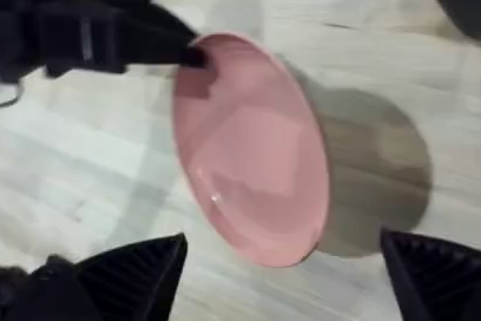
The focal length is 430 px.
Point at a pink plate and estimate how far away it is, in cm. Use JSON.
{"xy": [250, 143], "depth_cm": 32.7}
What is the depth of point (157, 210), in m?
0.566
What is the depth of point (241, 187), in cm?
34.5
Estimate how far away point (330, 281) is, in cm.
44.4
